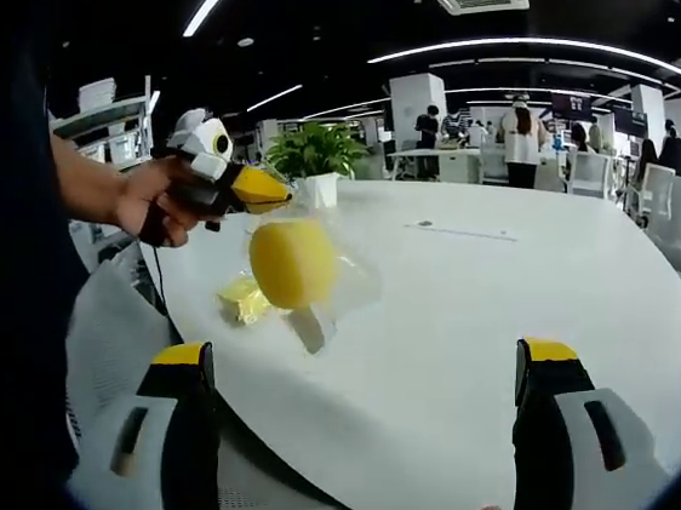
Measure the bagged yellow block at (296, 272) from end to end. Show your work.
Actual size: about 6.7 cm
Endpoints: (286, 220), (304, 308)
Size in the image = sqrt((304 - 286)^2 + (308 - 220)^2) = 90 px
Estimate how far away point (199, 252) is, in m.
0.66
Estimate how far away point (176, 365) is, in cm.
6.8
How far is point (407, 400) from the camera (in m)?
0.21
